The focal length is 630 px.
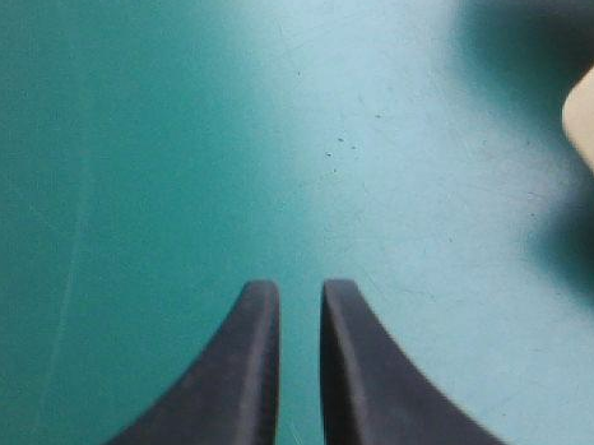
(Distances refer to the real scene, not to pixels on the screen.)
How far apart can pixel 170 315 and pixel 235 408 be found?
293mm

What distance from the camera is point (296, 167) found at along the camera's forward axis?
0.394 m

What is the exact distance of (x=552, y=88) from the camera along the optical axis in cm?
39.3

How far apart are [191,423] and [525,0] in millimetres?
432

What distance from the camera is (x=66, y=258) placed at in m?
0.387

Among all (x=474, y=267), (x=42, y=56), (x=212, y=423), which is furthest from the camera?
(x=42, y=56)

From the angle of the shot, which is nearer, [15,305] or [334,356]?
[334,356]

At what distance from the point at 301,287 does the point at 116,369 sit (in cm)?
10.8

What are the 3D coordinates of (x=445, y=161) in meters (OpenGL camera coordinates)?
(0.090, 0.037, -0.381)

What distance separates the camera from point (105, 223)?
1.296ft

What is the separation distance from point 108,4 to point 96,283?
0.237m

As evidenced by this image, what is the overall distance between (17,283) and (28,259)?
1.6cm

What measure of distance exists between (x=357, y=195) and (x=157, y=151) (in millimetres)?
137

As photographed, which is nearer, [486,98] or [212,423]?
[212,423]

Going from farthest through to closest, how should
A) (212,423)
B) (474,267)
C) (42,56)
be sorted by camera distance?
(42,56)
(474,267)
(212,423)

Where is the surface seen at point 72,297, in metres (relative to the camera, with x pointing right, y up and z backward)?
(-0.131, -0.043, -0.375)

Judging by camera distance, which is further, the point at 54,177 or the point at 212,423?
the point at 54,177

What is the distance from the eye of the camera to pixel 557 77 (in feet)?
1.301

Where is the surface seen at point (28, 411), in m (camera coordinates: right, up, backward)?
(-0.142, -0.099, -0.349)

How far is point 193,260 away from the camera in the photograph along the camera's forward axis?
0.375m

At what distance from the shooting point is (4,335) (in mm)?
371

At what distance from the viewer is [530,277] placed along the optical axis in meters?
0.342

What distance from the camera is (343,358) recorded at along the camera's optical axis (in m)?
0.090
